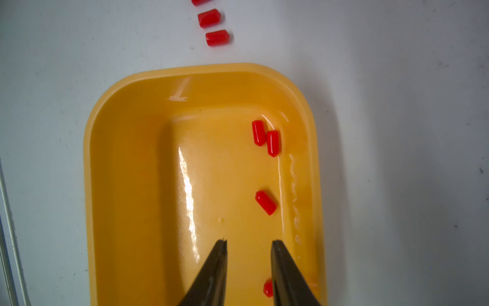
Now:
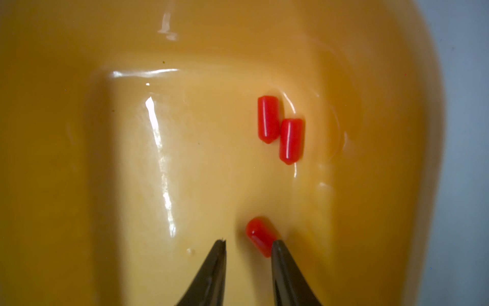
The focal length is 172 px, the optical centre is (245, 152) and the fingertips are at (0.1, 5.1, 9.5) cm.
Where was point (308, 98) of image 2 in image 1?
[278, 118]
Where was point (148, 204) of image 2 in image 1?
[194, 192]
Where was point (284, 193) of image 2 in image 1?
[274, 175]
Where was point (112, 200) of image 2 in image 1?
[173, 191]
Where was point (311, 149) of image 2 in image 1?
[285, 146]
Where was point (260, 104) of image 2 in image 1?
[253, 125]
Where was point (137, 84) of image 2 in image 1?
[186, 123]
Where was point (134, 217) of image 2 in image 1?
[185, 201]
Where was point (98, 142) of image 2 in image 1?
[165, 158]
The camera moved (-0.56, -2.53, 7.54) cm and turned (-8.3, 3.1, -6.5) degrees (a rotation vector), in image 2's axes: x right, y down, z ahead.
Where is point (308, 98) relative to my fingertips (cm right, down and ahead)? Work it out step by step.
In image 1: (278, 118)
Lens distortion: small
Without the rotation = (278, 118) rotated by (8.3, -3.1, 6.5) degrees = (275, 95)
Shift in x = 275 - 308 = -33 px
Pixels from centre = 275 - 245 = 30 px
Depth = (focal length * move right - pixels from centre * move ahead) / shift = (172 * (-0.56) - 30 * 7.54) / (-33) = (-96.32 - 226.2) / (-33) = -322.52 / (-33) = 9.8 cm
Right of the camera: about 3.6 cm
Down from the camera: about -2.9 cm
Offset = (right, down, depth) - fingertips = (3.6, -2.9, 9.8) - (0.1, 5.1, 9.5) = (3.5, -8.0, 0.3) cm
Between the fingers? no
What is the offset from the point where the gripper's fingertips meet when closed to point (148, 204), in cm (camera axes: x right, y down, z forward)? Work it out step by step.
In image 1: (194, 192)
Lens distortion: small
Without the rotation = (194, 192) rotated by (8.3, -3.1, 6.5) degrees = (182, 160)
Shift in y = 160 - 204 = -44 px
Pixels from centre = 160 - 152 = 8 px
Depth = (focal length * move down - pixels from centre * move ahead) / shift = (172 * (-2.53) - 8 * 7.54) / (-44) = (-435.16 - 60.32) / (-44) = -495.48 / (-44) = 11.3 cm
Right of the camera: about -6.4 cm
Down from the camera: about 3.2 cm
Offset = (right, down, depth) - fingertips = (-6.4, 3.2, 11.3) - (0.1, 5.1, 9.5) = (-6.5, -1.9, 1.8) cm
Between the fingers? no
